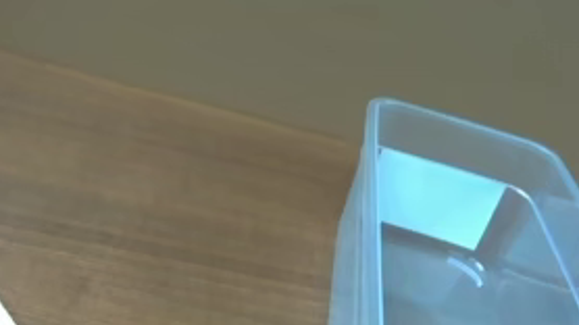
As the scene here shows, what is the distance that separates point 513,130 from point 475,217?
0.178 meters

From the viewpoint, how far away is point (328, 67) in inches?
23.98

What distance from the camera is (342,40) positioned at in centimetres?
59.8

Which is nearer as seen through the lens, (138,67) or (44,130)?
(44,130)

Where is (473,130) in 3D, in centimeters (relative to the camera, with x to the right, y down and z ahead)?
(12.1, -2.1, 45.9)

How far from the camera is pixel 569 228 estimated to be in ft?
1.414

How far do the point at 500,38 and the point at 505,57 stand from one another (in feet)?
0.058

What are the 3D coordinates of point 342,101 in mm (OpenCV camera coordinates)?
(47, -55, 623)

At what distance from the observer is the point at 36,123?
505 millimetres

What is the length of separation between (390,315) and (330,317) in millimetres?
45

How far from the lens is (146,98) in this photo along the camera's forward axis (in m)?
0.602

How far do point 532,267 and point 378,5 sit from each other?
0.831 feet

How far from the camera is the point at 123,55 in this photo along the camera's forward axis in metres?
0.608

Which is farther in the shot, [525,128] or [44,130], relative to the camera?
[525,128]

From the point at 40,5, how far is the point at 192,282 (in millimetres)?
329

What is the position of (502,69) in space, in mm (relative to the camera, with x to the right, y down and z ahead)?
(185, -80, 607)

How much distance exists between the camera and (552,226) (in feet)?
1.469

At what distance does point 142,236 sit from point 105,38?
0.251 m

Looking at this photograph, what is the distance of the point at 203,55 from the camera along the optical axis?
60.7cm

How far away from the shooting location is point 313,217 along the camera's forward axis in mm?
500
